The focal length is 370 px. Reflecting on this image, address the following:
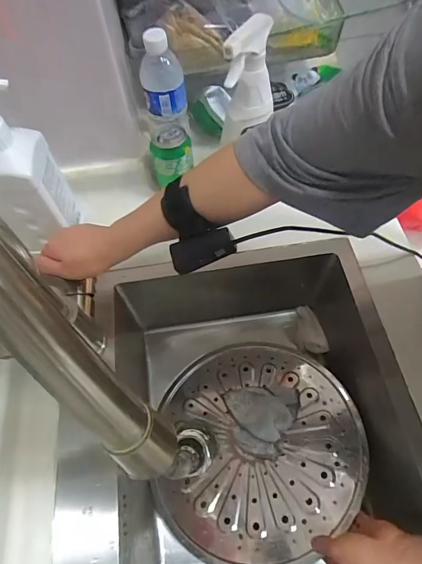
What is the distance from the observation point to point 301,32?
0.556 metres

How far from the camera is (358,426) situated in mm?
569

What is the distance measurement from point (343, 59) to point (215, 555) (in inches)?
33.63

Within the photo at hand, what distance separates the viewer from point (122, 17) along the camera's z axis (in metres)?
0.540

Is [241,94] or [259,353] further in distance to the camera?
[259,353]

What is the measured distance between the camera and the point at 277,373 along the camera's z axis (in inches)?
25.59

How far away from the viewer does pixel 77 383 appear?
0.144m

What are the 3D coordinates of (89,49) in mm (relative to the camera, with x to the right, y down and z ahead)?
(-170, -324, 497)

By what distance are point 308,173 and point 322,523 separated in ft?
1.469

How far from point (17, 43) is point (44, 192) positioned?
0.786 feet

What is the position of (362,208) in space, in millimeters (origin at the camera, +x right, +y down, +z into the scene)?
(150, -74, 367)

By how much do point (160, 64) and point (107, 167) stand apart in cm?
18.7

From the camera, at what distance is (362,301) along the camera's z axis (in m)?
0.675

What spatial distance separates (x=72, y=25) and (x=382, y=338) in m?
0.678

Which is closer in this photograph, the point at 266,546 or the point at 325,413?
the point at 266,546

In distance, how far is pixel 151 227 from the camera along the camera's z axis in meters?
0.407

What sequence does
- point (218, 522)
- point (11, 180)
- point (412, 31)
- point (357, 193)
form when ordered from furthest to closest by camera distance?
point (218, 522) > point (11, 180) > point (357, 193) > point (412, 31)

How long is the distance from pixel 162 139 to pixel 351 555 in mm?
561

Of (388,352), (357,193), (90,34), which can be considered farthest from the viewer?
(388,352)

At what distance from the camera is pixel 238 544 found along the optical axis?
1.654ft

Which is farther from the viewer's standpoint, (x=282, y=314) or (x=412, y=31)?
(x=282, y=314)

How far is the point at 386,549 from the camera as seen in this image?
1.254 feet

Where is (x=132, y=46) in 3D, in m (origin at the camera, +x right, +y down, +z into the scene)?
(-0.121, -0.362, 0.548)
